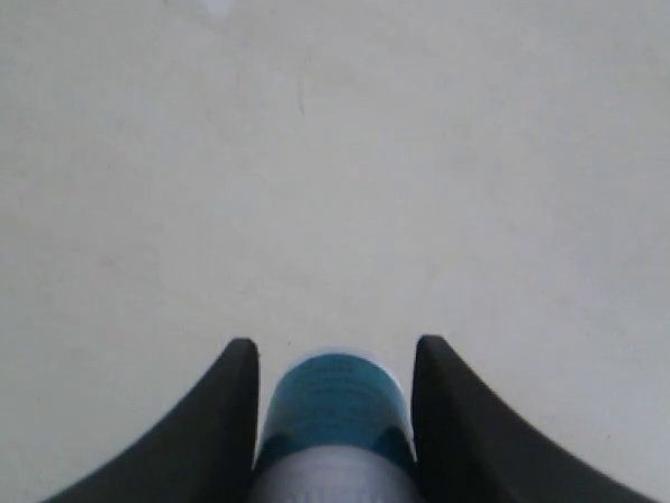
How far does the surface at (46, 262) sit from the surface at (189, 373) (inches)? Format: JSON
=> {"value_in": 3.8}
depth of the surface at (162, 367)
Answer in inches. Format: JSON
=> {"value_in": 12.3}
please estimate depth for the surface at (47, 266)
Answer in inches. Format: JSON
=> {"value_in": 11.8}
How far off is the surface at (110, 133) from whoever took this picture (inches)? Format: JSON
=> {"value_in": 11.6}
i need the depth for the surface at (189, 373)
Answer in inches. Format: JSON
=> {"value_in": 12.3}
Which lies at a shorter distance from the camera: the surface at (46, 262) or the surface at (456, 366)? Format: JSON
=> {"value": "surface at (456, 366)"}
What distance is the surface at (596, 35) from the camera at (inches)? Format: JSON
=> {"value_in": 12.0}
